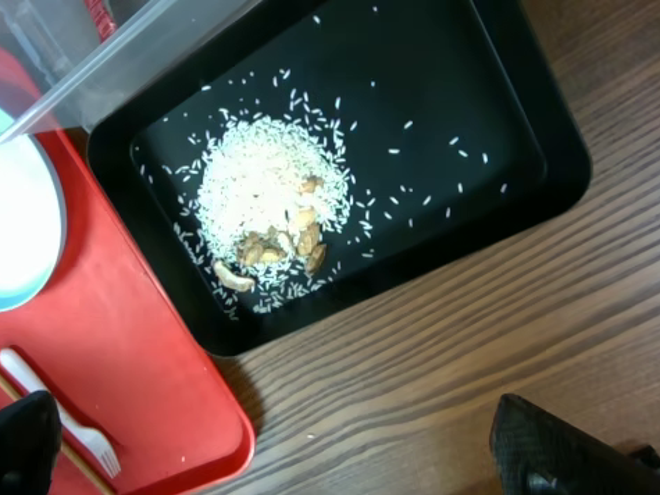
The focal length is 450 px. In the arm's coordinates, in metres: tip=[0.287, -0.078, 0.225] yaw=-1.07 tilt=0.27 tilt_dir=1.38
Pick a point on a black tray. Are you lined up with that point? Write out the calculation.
Black tray: pixel (448, 53)
Spot straight below the gripper: (345, 215)
Offset right in the image ≈ 0.057 m
Offset up in the image ≈ 0.104 m
Image right, in the arm's axes = (cos(yaw), sin(yaw)) = (cos(-1.07), sin(-1.07)) = (0.480, -0.877)
Image up, in the arm's axes = (-sin(yaw), cos(yaw)) = (0.877, 0.480)
Move = offset right × image right + offset up × image up = 0.057 × (0.480, -0.877) + 0.104 × (0.877, 0.480) = (0.119, 0.000) m
Target = tip + move = (0.287, -0.078) + (0.119, 0.000) = (0.406, -0.078) m
Distance to move = √(0.119² + 0.000²) = 0.119 m
Lined up (within 0.02 m)? 0.119 ≥ 0.02, so no
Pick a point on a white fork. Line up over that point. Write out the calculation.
White fork: pixel (92, 438)
Spot straight below the gripper: (345, 215)
Offset right in the image ≈ -0.226 m
Offset up in the image ≈ -0.224 m
Image right, in the arm's axes = (cos(yaw), sin(yaw)) = (cos(-1.07), sin(-1.07)) = (0.480, -0.877)
Image up, in the arm's axes = (-sin(yaw), cos(yaw)) = (0.877, 0.480)
Move = offset right × image right + offset up × image up = -0.226 × (0.480, -0.877) + (-0.224) × (0.877, 0.480) = (-0.305, 0.091) m
Target = tip + move = (0.287, -0.078) + (-0.305, 0.091) = (-0.018, 0.013) m
Distance to move = √((-0.305)² + 0.091²) = 0.318 m
Lined up already (within 0.02 m)? 0.318 ≥ 0.02, so no
